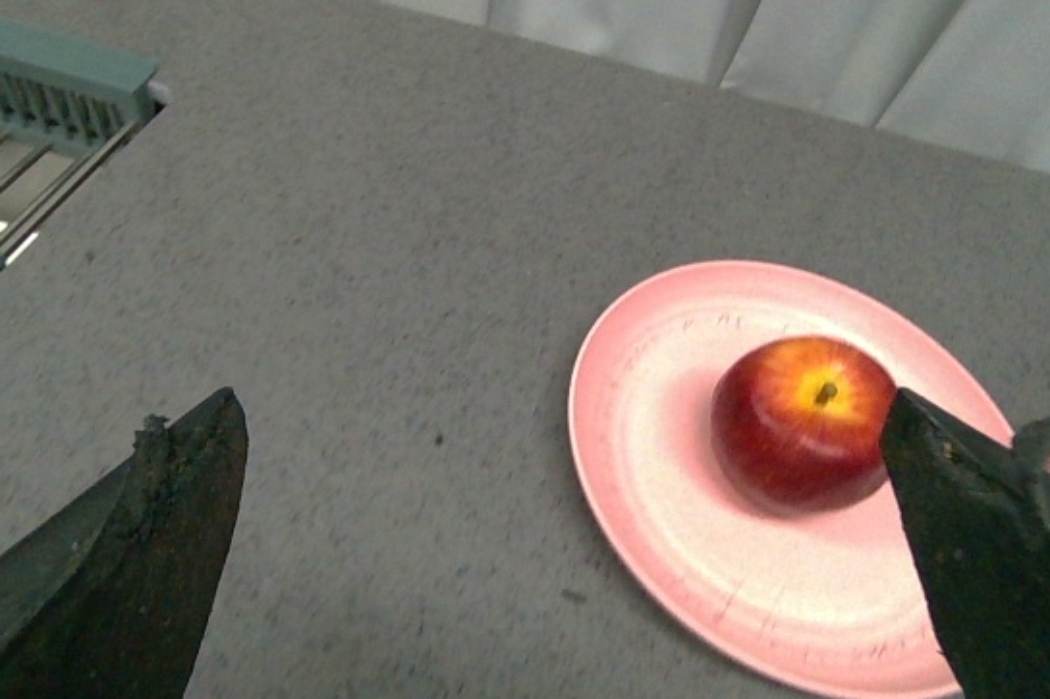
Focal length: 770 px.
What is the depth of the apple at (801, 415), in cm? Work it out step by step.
Physical size ≈ 7.6 cm
Edges: (785, 507), (815, 335)
Size in the image = √((815 − 785)² + (507 − 335)²) = 175 px
Distance from the camera = focal length × physical size / size in the image = 770 × 7.6 / 175 = 33.4 cm
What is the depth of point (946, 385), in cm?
40.7
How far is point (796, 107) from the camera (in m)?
0.626
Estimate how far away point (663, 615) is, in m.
0.332
